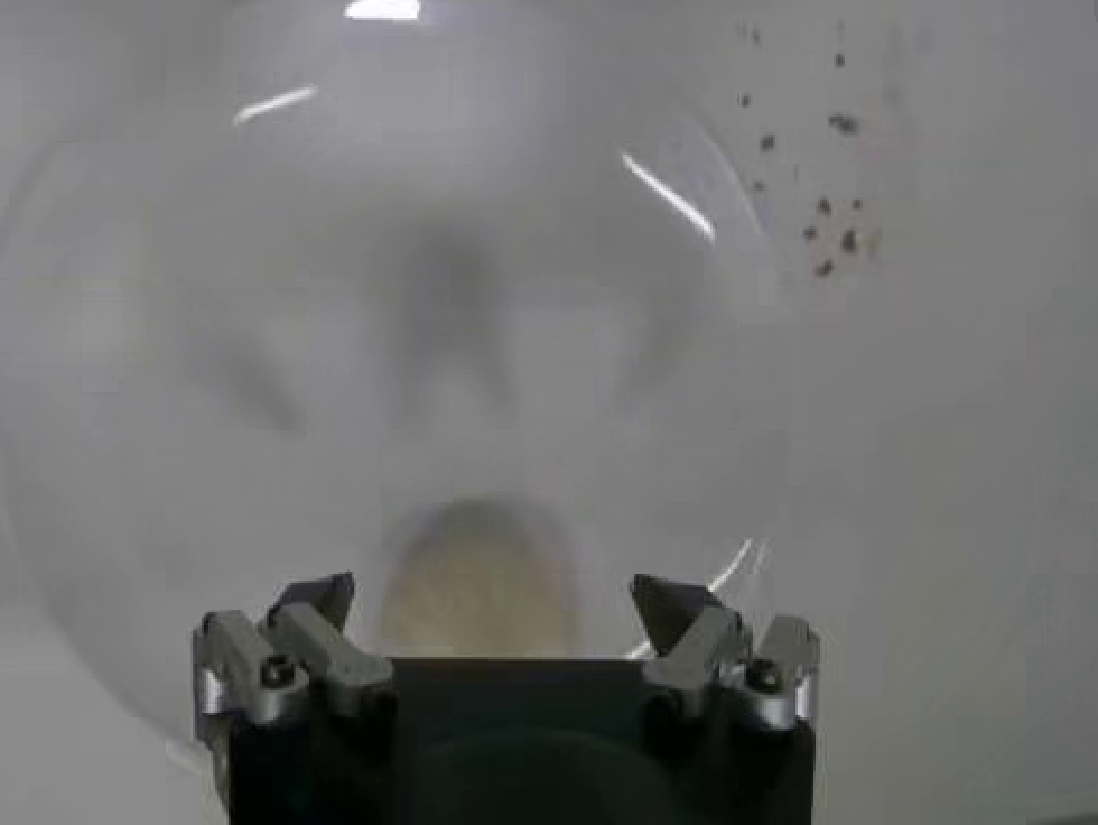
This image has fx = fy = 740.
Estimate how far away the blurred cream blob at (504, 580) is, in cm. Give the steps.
Physical size ≈ 7.7 cm
Opposite edges: (391, 580), (570, 580)
Apparent size = 570 - 391 = 179 px
Depth = focal length * physical size / apparent size = 740 * 7.7 / 179 = 31.8 cm
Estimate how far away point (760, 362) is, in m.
0.33
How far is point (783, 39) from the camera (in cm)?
34.1
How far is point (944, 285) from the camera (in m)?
0.35
